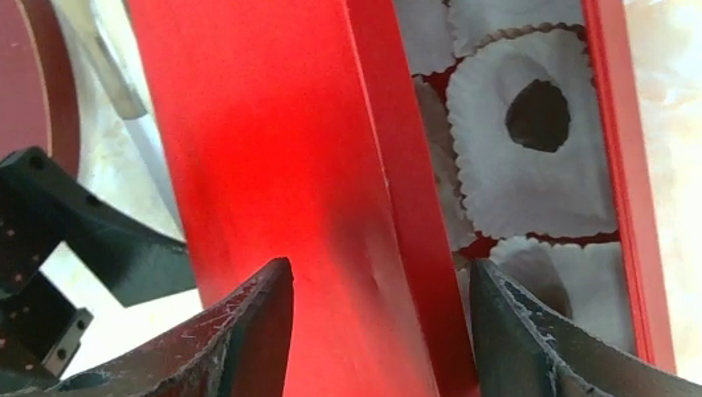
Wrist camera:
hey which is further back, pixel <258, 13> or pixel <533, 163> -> pixel <533, 163>
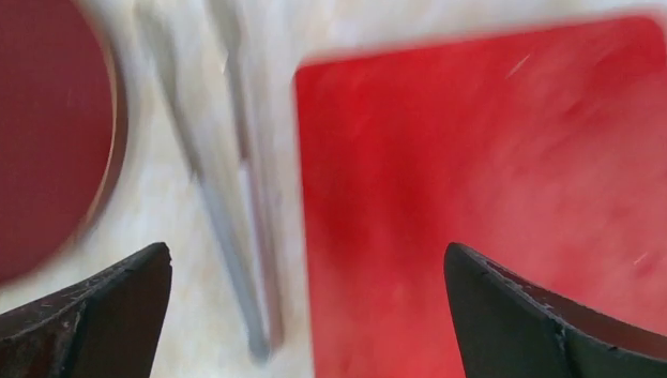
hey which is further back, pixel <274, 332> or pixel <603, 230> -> pixel <274, 332>
